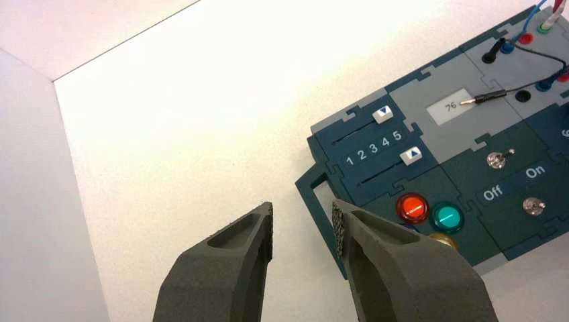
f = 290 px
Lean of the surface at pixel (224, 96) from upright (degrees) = 90
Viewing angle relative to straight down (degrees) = 19
